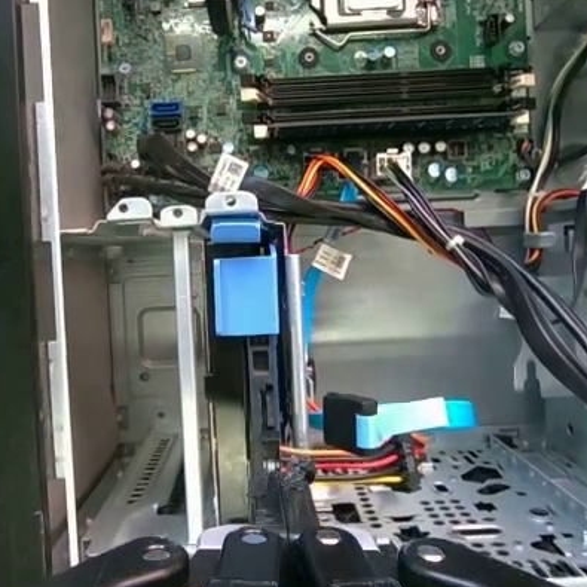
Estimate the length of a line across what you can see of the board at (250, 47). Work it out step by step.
Physical size ≈ 24.2 cm
Endpoints: (101, 47), (526, 47)
Apparent size = 526 - 101 = 425 px
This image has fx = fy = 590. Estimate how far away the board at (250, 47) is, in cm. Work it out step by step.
Distance = focal length · physical size / apparent size = 590 · 24.2 / 425 = 33.6 cm
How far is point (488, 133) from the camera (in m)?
0.334
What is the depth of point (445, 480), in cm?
29.9
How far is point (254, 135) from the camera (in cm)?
31.5
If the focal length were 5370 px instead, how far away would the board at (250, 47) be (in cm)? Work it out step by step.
Distance = focal length · physical size / apparent size = 5370 · 24.2 / 425 = 305.8 cm
